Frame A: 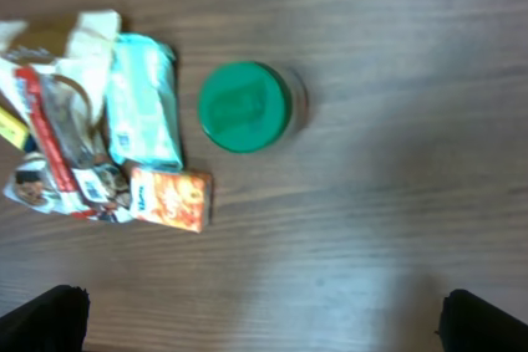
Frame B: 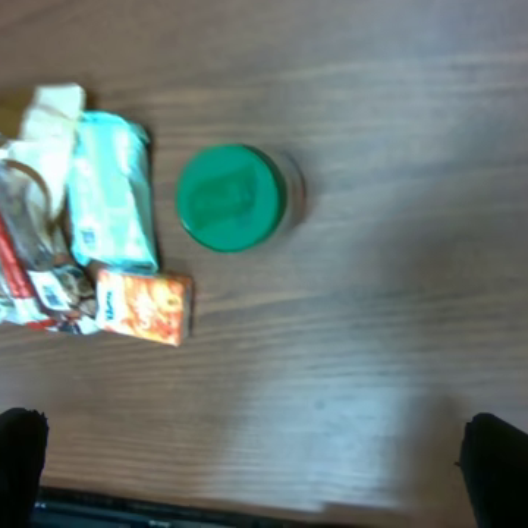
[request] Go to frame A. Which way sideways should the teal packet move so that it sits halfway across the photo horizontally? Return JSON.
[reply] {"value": "right"}
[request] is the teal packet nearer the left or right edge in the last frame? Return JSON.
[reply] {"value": "left"}
